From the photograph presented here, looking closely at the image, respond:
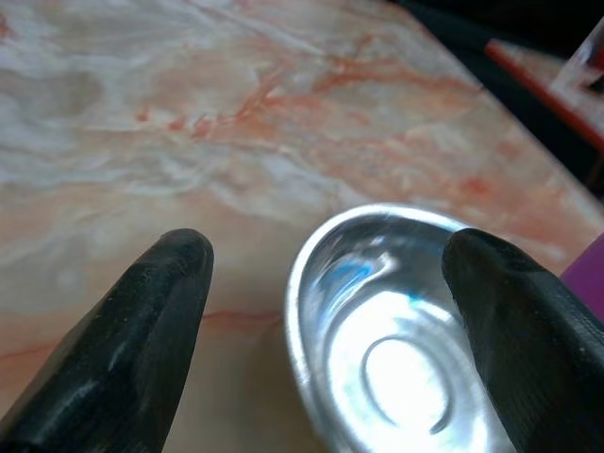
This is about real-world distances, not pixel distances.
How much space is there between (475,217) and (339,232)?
184 millimetres

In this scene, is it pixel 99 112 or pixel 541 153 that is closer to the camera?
pixel 99 112

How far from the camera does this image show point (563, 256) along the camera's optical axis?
302 mm

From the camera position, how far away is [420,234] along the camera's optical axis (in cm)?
18.0

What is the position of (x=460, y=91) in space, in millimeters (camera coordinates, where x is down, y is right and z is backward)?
(-184, 213, -521)

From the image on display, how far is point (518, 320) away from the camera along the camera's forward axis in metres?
0.070

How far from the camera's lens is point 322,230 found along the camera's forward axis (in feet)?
0.514

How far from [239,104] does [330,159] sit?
8.9 cm

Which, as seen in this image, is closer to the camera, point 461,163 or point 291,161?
point 291,161

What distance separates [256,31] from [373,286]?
0.373 meters

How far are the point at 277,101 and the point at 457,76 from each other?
1.162 feet

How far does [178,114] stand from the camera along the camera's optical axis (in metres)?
0.279

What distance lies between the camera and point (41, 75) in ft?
0.870

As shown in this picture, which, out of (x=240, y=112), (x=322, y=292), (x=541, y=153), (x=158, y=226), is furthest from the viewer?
(x=541, y=153)

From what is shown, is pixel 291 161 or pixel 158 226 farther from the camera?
pixel 291 161

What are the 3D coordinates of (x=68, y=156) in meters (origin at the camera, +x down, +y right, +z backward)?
(-0.040, -0.134, -0.219)

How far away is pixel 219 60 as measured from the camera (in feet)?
1.184

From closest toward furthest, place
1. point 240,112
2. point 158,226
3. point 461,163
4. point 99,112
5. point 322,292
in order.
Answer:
point 322,292 < point 158,226 < point 99,112 < point 240,112 < point 461,163

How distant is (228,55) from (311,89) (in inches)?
3.46

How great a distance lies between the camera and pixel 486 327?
8.0 centimetres

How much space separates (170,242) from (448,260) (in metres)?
0.071

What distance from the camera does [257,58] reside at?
0.392m

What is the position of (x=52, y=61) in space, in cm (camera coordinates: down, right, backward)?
(-12.1, -18.4, -28.1)
